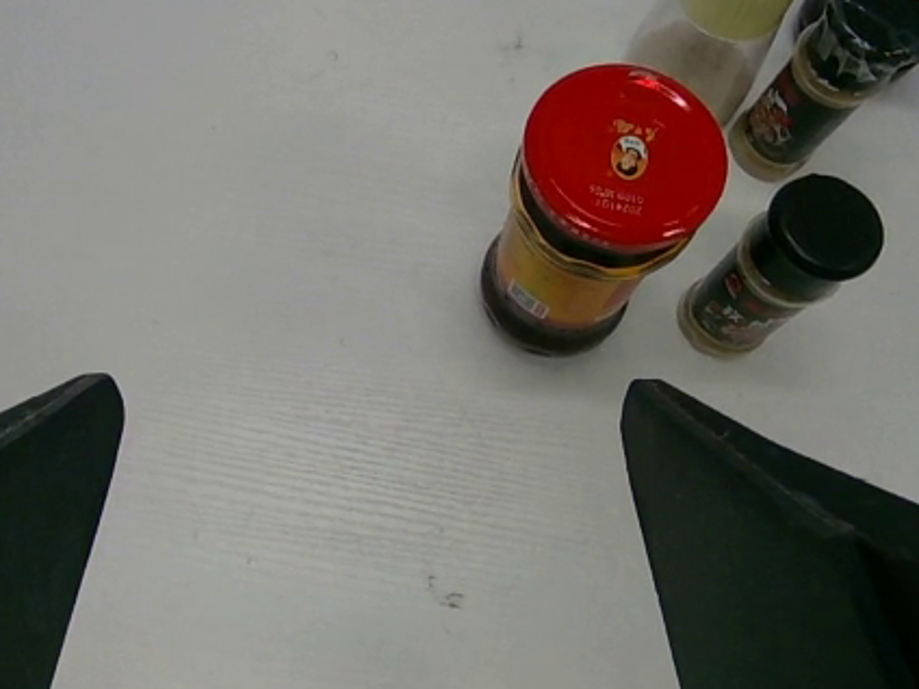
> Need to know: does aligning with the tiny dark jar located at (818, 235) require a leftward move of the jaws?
No.
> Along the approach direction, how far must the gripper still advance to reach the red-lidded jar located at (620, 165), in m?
0.115 m.
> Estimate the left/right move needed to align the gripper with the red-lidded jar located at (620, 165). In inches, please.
2.8 in to the right.
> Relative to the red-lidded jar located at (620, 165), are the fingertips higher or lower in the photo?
Lower.
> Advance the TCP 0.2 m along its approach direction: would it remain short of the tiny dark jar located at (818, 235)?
No.
